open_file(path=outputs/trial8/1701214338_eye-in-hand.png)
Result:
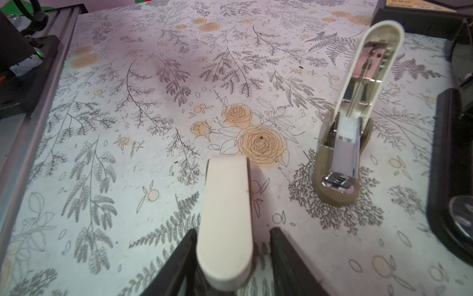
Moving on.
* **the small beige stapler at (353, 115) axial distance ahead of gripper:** 2.2 inches
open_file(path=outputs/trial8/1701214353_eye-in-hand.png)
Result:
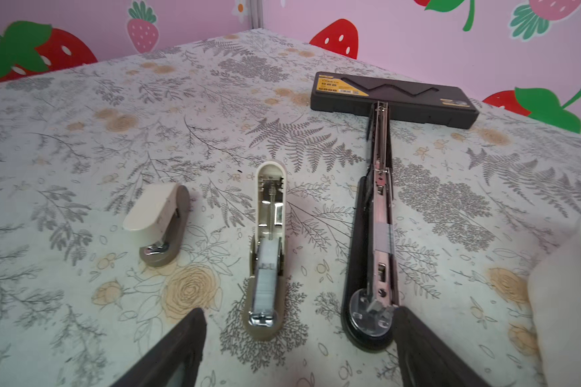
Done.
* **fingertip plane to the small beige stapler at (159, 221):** 3.0 inches
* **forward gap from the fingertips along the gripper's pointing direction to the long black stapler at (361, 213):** 4.6 inches
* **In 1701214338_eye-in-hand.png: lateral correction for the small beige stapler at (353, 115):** right
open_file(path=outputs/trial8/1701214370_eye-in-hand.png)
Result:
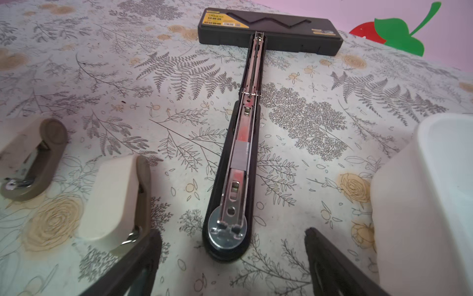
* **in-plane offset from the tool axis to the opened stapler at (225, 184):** left 0.2 inches, up 0.5 inches
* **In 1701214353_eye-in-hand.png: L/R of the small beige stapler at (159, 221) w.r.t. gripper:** left
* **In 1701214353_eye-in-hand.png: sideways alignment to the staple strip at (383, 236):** right 2.5 inches
